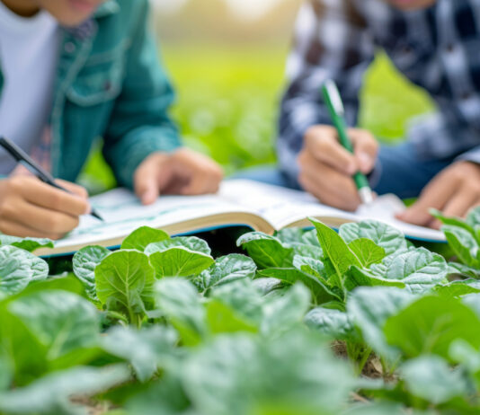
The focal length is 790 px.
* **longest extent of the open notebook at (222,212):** 390mm.
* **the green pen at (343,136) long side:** 145mm.
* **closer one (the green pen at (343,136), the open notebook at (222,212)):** The open notebook.
